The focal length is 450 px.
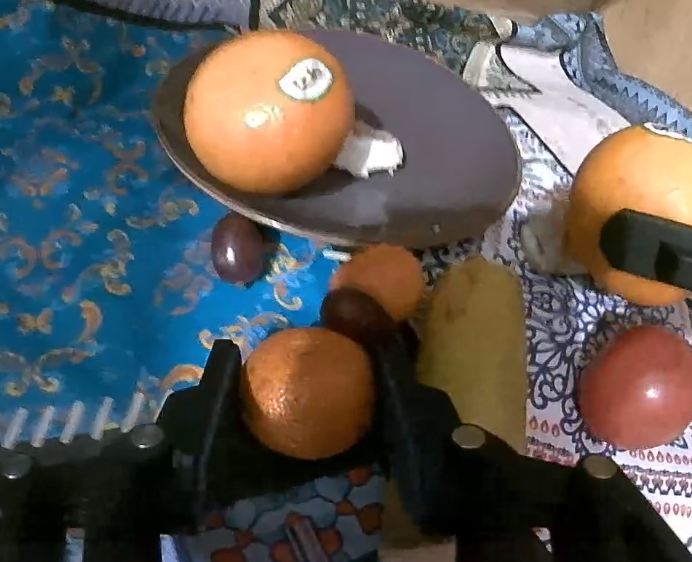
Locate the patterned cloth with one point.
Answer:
[17, 206]

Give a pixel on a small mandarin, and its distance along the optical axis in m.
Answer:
(308, 392), 0.101 m

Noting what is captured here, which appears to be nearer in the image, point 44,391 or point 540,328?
point 44,391

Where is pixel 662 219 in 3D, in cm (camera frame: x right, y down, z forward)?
(9.3, -1.5, 10.6)

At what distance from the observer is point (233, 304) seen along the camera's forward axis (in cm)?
15.9

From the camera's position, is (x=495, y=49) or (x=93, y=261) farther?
(x=495, y=49)

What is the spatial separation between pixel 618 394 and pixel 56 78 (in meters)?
0.286

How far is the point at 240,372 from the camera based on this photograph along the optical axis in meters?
0.111

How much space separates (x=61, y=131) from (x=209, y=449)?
0.189 m

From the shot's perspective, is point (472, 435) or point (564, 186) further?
point (564, 186)

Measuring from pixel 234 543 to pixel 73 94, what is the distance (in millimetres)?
225

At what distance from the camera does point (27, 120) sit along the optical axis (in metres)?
0.180

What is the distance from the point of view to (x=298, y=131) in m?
0.145

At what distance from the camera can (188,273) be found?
162 mm

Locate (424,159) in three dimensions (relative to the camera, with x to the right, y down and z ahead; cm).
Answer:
(4.2, -6.3, 22.8)

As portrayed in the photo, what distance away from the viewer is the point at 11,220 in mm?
149

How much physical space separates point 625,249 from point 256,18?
276mm

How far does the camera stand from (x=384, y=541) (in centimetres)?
9.5

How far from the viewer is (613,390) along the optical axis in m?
0.132
